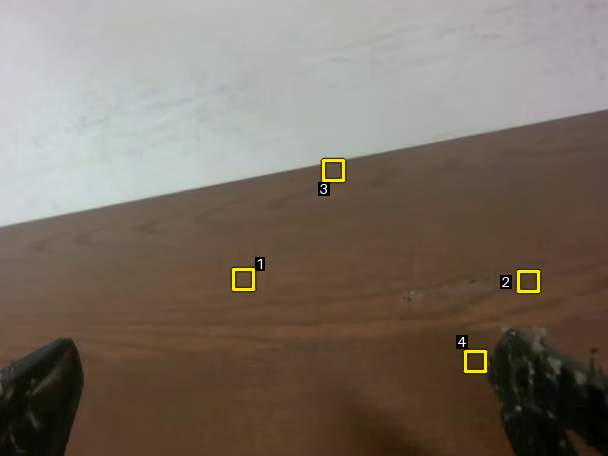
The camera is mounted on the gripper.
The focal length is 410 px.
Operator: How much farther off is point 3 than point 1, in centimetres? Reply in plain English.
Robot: My estimate is 16.8 centimetres.
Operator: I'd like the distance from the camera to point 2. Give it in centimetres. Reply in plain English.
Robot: Its depth is about 33.2 centimetres.
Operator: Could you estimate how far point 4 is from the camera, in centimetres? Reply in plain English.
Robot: 28.4 centimetres.
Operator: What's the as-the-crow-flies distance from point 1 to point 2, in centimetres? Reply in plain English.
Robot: The distance is about 25.3 centimetres.
